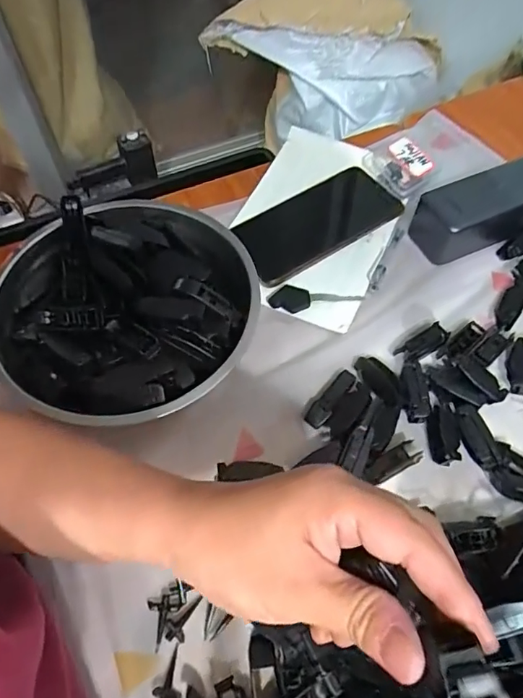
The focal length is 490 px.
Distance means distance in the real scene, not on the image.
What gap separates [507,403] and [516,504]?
81 millimetres

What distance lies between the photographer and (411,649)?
0.517 ft

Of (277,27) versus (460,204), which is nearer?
(460,204)

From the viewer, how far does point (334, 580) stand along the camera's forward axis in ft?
0.590

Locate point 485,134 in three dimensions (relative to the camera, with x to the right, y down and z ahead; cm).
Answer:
(29.6, -28.3, 64.3)

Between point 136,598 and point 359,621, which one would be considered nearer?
point 359,621

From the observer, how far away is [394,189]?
488 millimetres

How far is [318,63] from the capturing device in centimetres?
96.8

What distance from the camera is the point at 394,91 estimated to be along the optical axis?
98.7cm

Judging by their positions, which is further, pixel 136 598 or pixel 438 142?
pixel 438 142

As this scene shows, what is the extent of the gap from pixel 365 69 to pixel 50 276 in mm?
852

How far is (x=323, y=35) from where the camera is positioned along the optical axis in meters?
0.943

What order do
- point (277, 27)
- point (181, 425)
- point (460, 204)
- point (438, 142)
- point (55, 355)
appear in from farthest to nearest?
point (277, 27) > point (438, 142) > point (460, 204) > point (181, 425) > point (55, 355)

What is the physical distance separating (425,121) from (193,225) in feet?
0.987

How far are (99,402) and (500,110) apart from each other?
60.4 cm

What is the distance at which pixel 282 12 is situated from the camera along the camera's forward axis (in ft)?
3.050

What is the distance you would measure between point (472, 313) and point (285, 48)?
782 millimetres

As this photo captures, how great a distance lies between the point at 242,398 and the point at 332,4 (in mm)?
902

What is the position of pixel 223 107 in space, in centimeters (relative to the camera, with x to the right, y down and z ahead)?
(-10.4, -66.2, 133.6)

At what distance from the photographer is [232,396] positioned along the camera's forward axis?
391 mm

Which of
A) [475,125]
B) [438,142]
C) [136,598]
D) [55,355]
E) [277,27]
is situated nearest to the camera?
[136,598]

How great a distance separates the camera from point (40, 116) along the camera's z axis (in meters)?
1.214

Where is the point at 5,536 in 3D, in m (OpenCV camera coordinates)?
(-0.125, 0.092, 0.238)
